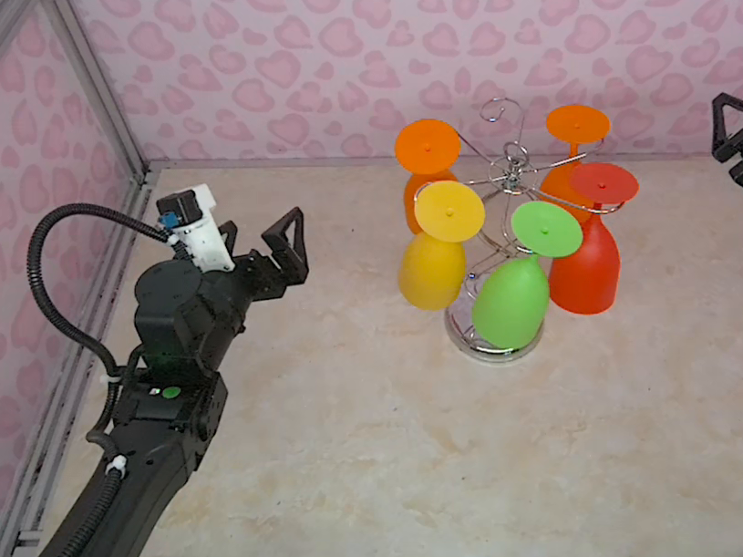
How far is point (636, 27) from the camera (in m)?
1.067
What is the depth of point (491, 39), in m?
1.079
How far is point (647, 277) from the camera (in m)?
1.077
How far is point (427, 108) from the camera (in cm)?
117.5
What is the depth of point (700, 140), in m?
1.244
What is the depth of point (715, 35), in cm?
107.3
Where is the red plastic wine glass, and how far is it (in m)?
(591, 277), 0.815 m
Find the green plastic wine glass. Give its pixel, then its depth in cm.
(545, 232), 70.1 cm
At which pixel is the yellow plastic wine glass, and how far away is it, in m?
(435, 255), 0.797 m
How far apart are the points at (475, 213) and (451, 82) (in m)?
0.476
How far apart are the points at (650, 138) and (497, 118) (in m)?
0.511
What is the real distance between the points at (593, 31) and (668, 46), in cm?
12.7
